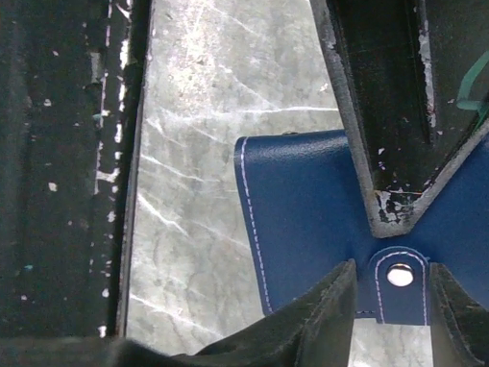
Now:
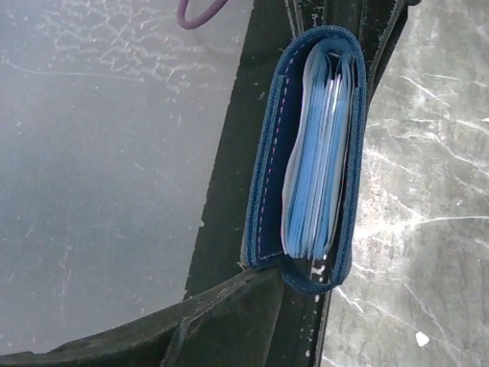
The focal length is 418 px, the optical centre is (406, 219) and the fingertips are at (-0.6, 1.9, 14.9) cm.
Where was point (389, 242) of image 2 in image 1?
[222, 138]
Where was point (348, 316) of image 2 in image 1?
[165, 241]
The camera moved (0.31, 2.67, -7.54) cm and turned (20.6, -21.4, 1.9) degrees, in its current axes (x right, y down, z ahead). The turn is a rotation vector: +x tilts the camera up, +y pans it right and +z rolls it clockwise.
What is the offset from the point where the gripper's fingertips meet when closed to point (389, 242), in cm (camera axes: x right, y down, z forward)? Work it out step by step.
In image 1: (222, 138)
Lens distortion: small
With the camera's turn undone = (222, 138) rotated by (-20.6, 21.4, -1.9) degrees = (390, 295)
Disparity in y = 295 - 242 = 53 px
Pixels from centre = 295 - 219 = 76 px
Depth = (focal length · move down - pixels from centre · move ahead) / disparity = (418 · 2.67 - 76 · (-7.54)) / 53 = (1116.06 - (-573.04)) / 53 = 1689.1 / 53 = 31.9 cm
Right of the camera = (x - centre x) · depth / focal length = (389 - 406) · 31.9 / 418 = -1.3 cm
Down from the camera = (y - centre y) · depth / focal length = (242 - 219) · 31.9 / 418 = 1.8 cm
Offset = (right, down, depth) - fingertips = (-1.3, 1.8, 31.9) - (-0.6, 1.9, 14.9) = (-0.7, -0.1, 17.0) cm
Between the fingers? no
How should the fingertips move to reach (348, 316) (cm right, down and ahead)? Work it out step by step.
In image 1: (165, 241)
Lens distortion: small
With the camera's turn undone = (165, 241) rotated by (-20.6, 21.4, -1.9) degrees = (336, 395)
Disparity in y = 395 - 316 = 79 px
Pixels from centre = 395 - 219 = 176 px
Depth = (focal length · move down - pixels from centre · move ahead) / disparity = (418 · 2.67 - 176 · (-7.54)) / 79 = (1116.06 - (-1327.04)) / 79 = 2443.1 / 79 = 30.9 cm
Right of the camera = (x - centre x) · depth / focal length = (348 - 406) · 30.9 / 418 = -4.3 cm
Down from the camera = (y - centre y) · depth / focal length = (316 - 219) · 30.9 / 418 = 7.2 cm
Offset = (right, down, depth) - fingertips = (-4.3, 7.2, 30.9) - (-0.6, 1.9, 14.9) = (-3.7, 5.3, 16.0) cm
Between the fingers? no
